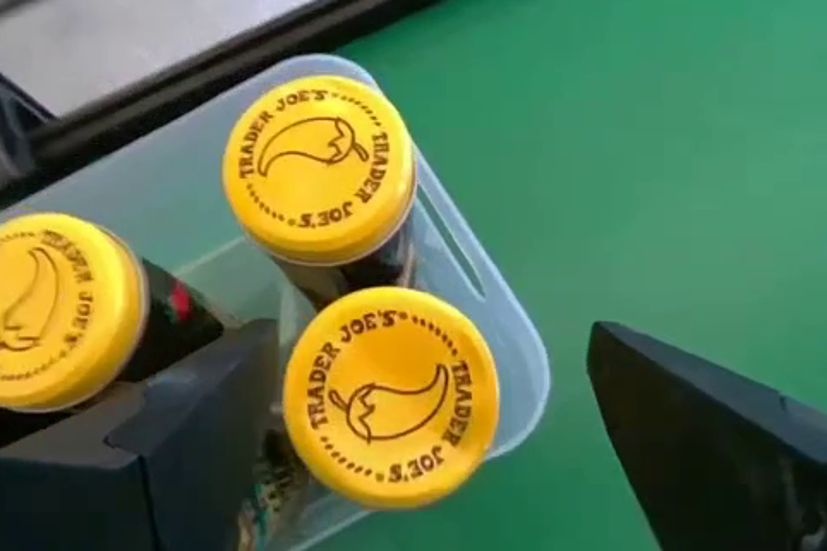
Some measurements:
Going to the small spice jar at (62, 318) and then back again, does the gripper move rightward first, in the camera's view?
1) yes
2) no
2)
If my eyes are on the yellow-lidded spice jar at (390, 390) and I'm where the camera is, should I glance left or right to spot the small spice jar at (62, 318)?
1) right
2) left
2)
